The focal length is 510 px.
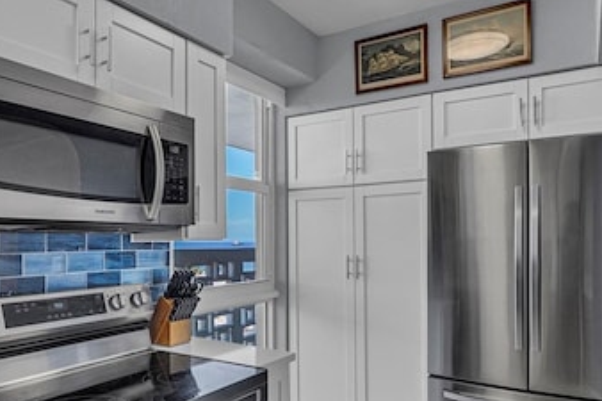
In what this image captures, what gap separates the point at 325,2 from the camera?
2.75 m

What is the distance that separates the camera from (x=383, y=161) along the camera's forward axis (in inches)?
113

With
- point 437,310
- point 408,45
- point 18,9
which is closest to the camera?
point 18,9

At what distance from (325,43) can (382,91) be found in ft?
1.67

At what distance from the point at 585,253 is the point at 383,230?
104 cm

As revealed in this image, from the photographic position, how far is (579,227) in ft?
7.00

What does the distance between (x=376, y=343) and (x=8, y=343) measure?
187 cm

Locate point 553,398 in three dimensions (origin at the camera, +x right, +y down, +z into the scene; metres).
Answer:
(1.09, 0.86, 2.13)

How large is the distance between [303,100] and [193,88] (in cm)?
121

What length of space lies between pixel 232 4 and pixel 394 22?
1014 millimetres

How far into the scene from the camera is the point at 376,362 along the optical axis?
9.23ft

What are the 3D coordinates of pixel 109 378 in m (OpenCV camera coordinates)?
(-0.62, 0.58, 1.60)

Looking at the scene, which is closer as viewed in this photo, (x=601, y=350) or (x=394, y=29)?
(x=601, y=350)

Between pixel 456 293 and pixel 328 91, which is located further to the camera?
pixel 328 91

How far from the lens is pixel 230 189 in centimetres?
291

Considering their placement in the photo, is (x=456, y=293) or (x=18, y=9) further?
(x=456, y=293)

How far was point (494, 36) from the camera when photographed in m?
2.62

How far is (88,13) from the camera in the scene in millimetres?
1669

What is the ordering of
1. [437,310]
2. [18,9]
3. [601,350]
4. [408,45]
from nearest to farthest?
[18,9] < [601,350] < [437,310] < [408,45]

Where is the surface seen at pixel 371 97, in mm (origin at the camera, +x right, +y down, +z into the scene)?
(408, -587, 2964)

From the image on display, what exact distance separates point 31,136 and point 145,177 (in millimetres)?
393

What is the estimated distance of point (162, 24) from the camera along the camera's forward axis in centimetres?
193

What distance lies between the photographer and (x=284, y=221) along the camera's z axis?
318 cm
